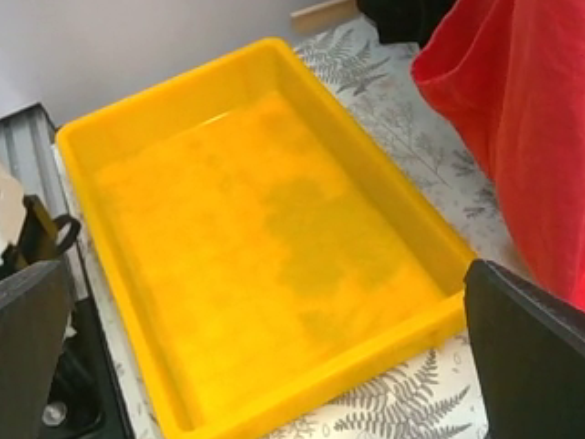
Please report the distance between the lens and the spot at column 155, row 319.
59.8 centimeters from the camera.
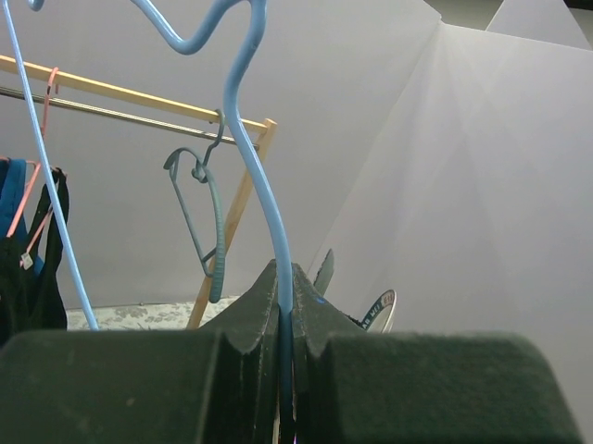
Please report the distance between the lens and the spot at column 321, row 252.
127.6 centimeters from the camera.
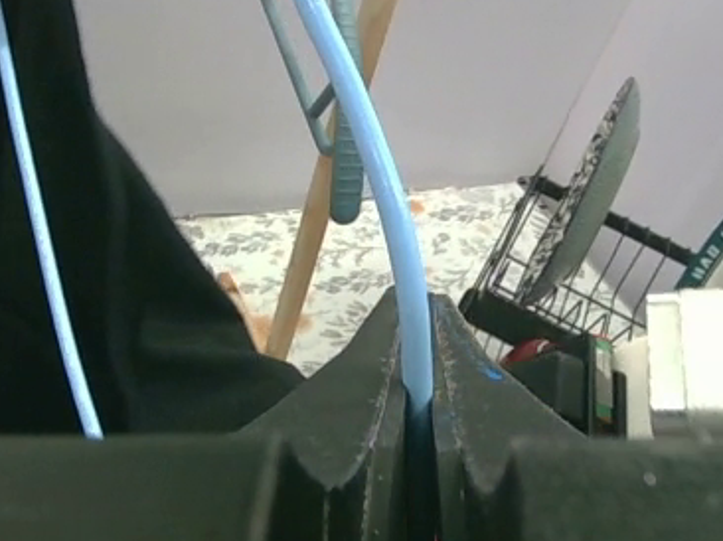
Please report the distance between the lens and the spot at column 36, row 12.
24.0 centimeters from the camera.
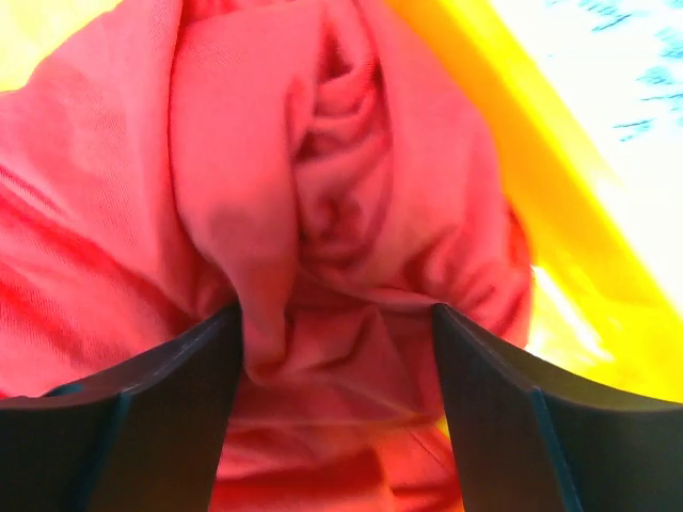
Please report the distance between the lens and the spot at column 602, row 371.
16.9 centimeters from the camera.
